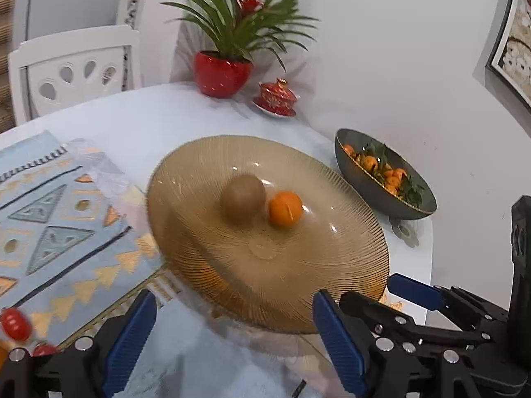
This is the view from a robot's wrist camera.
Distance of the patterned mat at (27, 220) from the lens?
220 mm
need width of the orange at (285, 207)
44 mm
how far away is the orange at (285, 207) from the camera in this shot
314 mm
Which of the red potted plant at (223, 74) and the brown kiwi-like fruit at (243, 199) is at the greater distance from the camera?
the red potted plant
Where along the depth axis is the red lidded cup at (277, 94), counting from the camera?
546 mm
